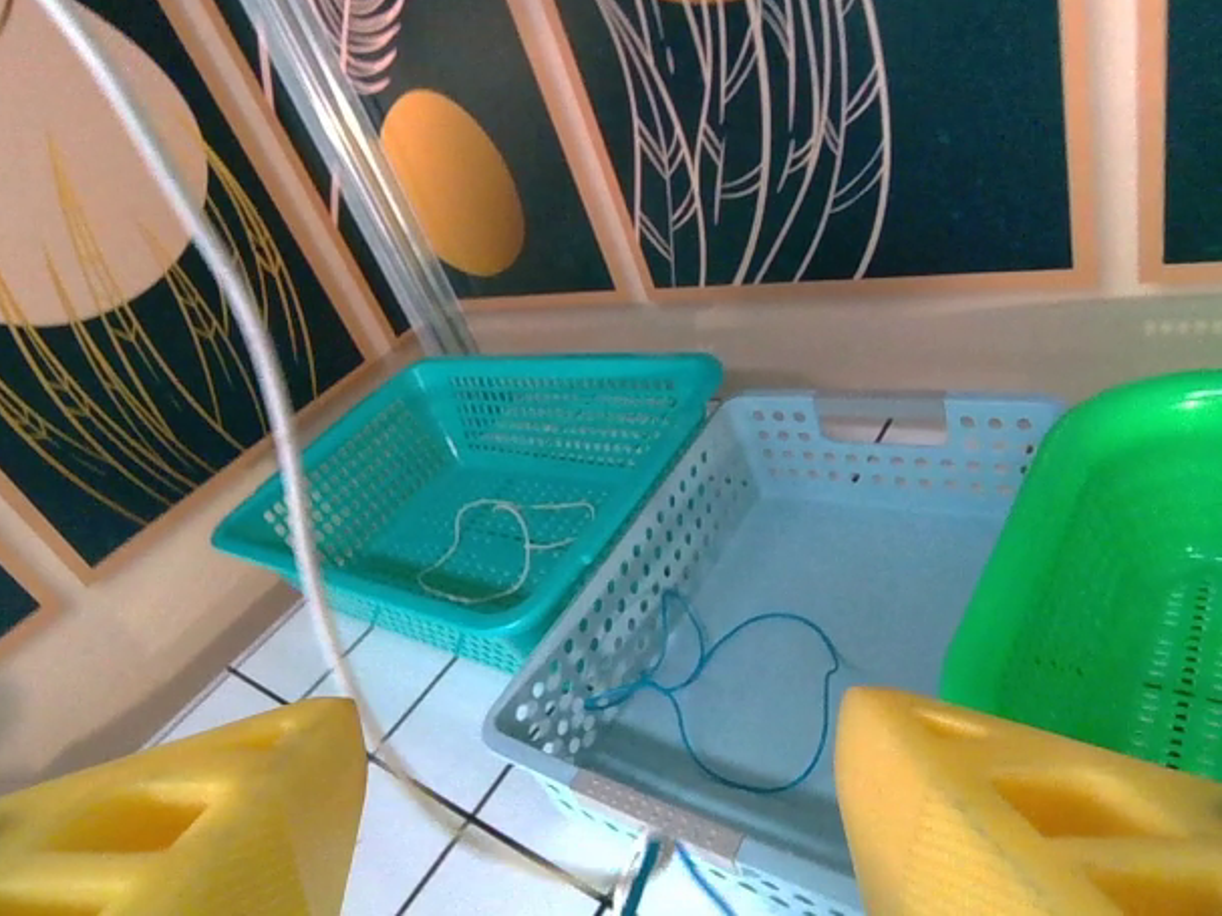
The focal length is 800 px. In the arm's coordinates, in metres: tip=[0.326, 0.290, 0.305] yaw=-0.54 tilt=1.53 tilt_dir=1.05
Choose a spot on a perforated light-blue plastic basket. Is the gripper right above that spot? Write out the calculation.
Perforated light-blue plastic basket: at (598, 635)
Going straight down, the gripper lands: below the image
Error right in the image ≈ -0.076 m
Error up in the image ≈ 0.270 m
Image right, in the arm's axes = (cos(yaw), sin(yaw)) = (cos(-0.54), sin(-0.54)) = (0.858, -0.514)
Image up, in the arm's axes = (-sin(yaw), cos(yaw)) = (0.514, 0.858)
Move = error right * image right + error up * image up = -0.076 * (0.858, -0.514) + 0.270 * (0.514, 0.858) = (0.074, 0.271) m
Goal = tip + move = (0.326, 0.290) + (0.074, 0.271) = (0.400, 0.561) m
Length of the move = sqrt(0.074^2 + 0.271^2) = 0.281 m
Lined up (within 0.02 m)? 0.281 >= 0.02, so no
